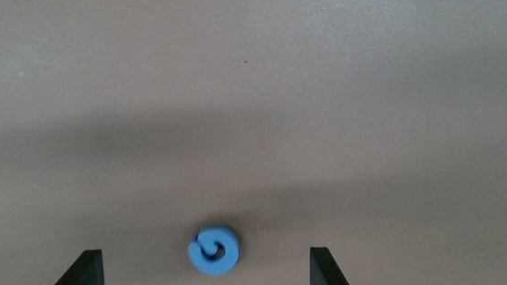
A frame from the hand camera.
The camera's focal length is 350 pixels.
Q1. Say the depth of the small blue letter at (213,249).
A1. about 22.6 centimeters

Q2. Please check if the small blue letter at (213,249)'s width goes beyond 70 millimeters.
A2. nope

